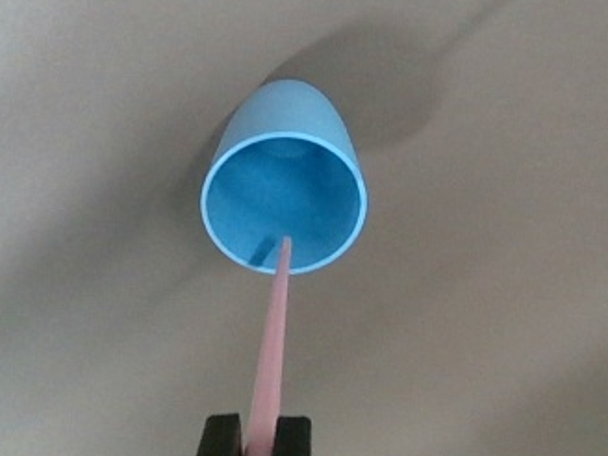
What's the camera depth reading for the pale-pink chopstick? Measure in cm. Format: JSON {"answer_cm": 20.0}
Please tell me the depth of point column 327, row 4 as seen from the camera. Measure in cm. Format: JSON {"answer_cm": 39.0}
So which is further, point column 531, row 380 or point column 303, row 143? Format: JSON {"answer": "point column 531, row 380"}
